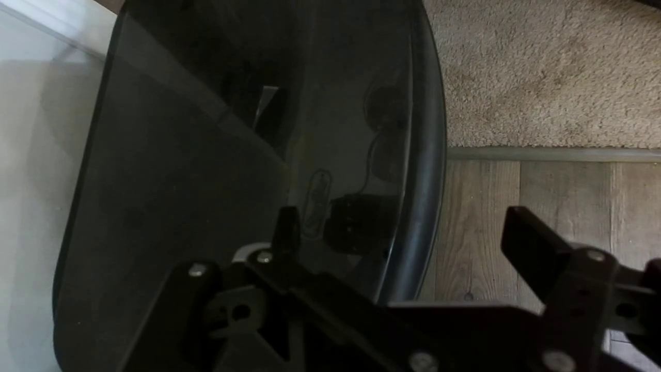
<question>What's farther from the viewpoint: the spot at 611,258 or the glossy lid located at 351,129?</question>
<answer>The glossy lid located at 351,129.</answer>
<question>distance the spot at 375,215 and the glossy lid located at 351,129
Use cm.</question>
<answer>5.6 centimeters.</answer>
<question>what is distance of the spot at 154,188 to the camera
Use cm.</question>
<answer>28.5 centimeters.</answer>
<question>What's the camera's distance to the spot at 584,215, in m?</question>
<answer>0.718 meters.</answer>
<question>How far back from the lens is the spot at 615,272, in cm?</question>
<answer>11.0 centimeters.</answer>
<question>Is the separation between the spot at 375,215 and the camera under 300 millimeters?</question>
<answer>Yep.</answer>
